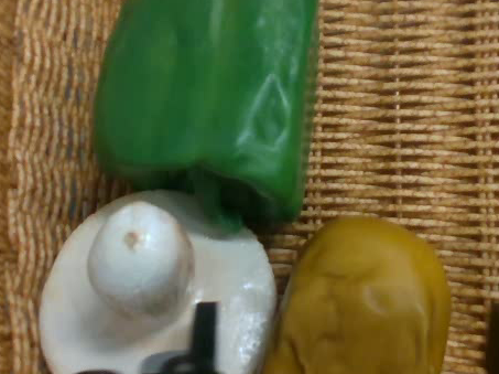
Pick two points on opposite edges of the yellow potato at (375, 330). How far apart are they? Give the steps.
Physical size ≈ 4.5 cm
Opposite edges: (281, 302), (444, 352)
Apparent size = √((444 - 281)² + (352 - 302)²) = 170 px
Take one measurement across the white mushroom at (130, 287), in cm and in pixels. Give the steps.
Physical size ≈ 7.2 cm
Opposite edges: (44, 287), (274, 287)
Apparent size = 274 - 44 = 230 px
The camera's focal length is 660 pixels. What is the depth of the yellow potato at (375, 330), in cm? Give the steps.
Distance from the camera = focal length · physical size / apparent size = 660 · 4.5 / 170 = 17.5 cm
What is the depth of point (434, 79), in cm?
23.7
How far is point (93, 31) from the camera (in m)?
0.246
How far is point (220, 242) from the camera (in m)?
0.208
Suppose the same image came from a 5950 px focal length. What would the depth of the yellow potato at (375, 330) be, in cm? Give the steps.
Distance from the camera = focal length · physical size / apparent size = 5950 · 4.5 / 170 = 157.5 cm
